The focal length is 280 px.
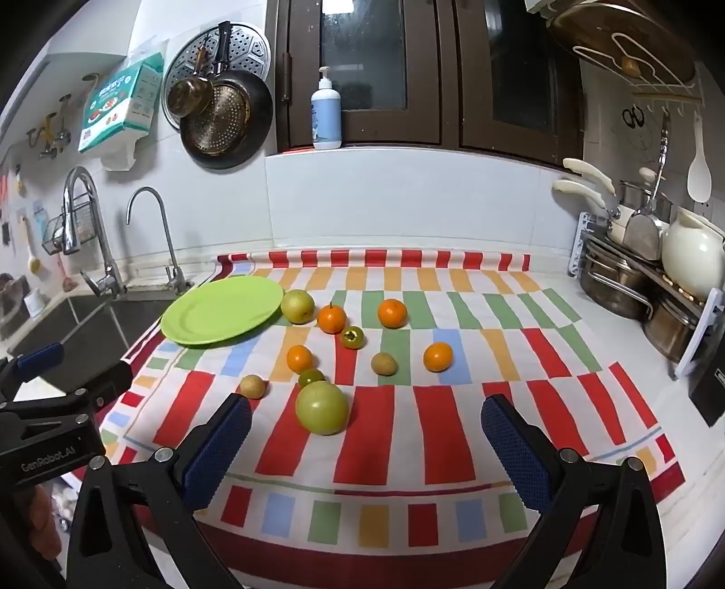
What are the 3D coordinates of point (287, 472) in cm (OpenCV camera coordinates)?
(-6.8, 13.8, 20.5)

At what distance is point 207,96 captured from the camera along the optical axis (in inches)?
13.99

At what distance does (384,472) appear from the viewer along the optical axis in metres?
0.21

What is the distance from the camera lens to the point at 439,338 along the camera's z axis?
1.212 feet

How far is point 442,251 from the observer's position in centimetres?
55.8

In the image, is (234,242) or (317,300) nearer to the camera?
(317,300)

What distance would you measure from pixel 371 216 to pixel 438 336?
0.31 metres

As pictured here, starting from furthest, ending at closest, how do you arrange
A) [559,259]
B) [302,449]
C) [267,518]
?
[559,259] > [302,449] > [267,518]

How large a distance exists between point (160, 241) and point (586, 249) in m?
1.07

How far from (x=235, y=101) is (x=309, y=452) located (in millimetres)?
590

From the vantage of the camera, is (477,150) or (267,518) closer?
(267,518)

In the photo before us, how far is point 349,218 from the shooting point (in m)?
0.56

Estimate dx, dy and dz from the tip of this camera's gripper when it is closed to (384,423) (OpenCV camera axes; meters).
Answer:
(0.016, 0.071, 0.124)

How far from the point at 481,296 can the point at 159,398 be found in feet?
1.71

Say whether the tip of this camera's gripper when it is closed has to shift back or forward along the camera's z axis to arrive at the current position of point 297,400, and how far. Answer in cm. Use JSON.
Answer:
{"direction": "forward", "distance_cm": 10.9}

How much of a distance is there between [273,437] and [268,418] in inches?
0.96

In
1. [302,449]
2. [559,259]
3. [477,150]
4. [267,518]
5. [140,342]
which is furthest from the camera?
[559,259]

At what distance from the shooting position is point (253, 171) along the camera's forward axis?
19.76 inches

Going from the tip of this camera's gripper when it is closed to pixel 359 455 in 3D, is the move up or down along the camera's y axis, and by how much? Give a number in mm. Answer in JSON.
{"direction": "down", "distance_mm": 90}

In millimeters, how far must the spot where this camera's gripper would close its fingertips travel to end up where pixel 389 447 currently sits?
133

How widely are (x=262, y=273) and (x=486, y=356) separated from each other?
1.533 feet

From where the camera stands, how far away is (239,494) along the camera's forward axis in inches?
7.11

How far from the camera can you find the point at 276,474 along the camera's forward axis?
0.20m

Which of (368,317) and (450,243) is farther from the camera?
(450,243)

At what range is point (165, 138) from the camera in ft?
1.44

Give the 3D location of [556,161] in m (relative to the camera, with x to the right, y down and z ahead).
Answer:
(0.474, -0.374, 0.502)

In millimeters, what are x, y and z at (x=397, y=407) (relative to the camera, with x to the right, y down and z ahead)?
(31, 96, 271)
